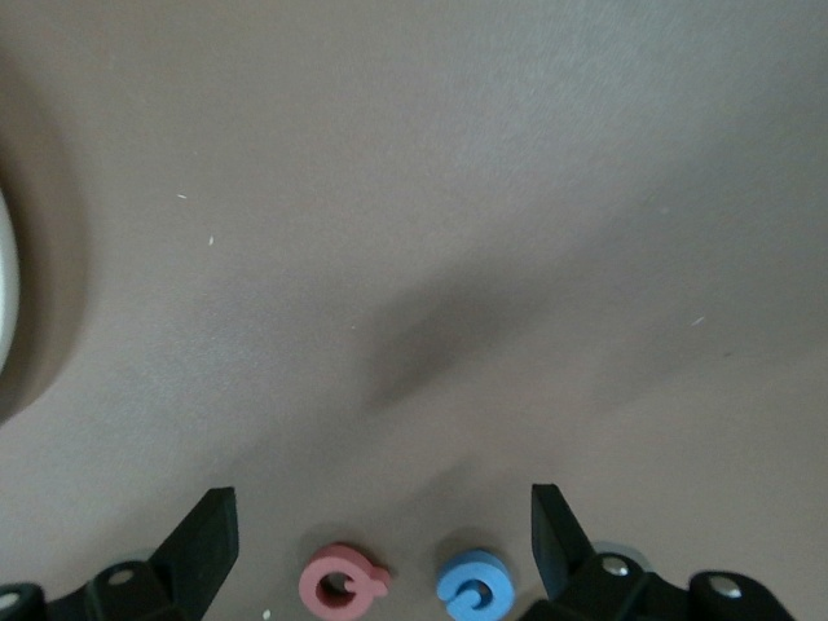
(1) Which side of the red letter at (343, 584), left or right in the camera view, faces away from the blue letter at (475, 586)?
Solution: left
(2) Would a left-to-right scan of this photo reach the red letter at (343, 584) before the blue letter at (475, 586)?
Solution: yes
